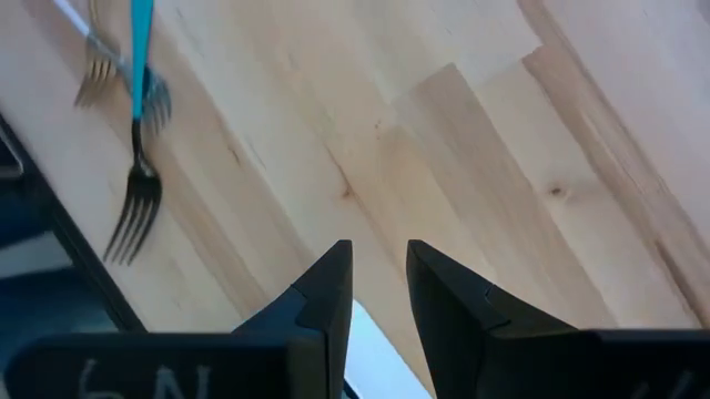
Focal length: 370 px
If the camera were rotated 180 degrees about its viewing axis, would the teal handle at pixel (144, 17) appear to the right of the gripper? yes
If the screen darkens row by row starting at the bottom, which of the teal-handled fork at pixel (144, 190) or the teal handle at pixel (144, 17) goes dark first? the teal-handled fork
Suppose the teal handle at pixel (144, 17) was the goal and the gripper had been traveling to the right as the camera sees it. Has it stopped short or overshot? overshot
